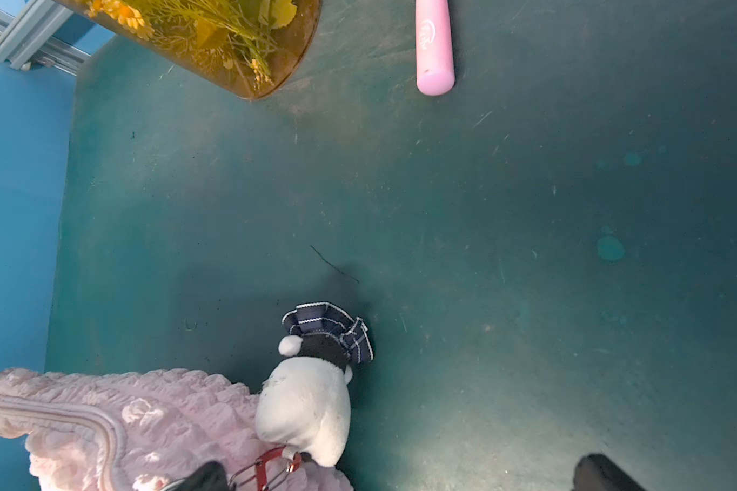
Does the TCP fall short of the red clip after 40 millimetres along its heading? yes
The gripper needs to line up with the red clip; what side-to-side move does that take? left: 70 millimetres
